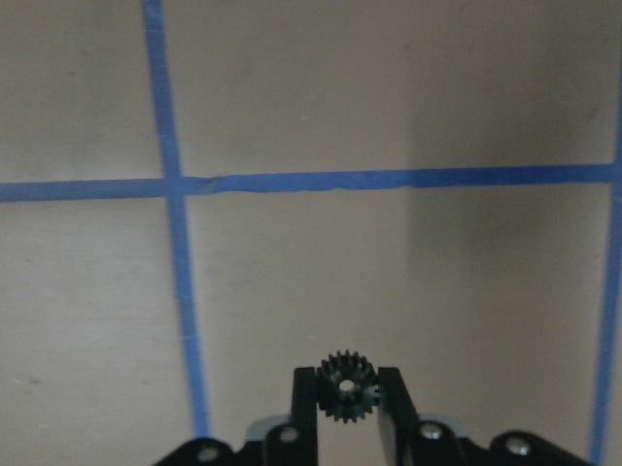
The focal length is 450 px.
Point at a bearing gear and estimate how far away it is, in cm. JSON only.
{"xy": [346, 378], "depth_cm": 15.6}
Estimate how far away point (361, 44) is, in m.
0.226
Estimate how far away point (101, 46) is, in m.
0.225
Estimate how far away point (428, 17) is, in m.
0.224
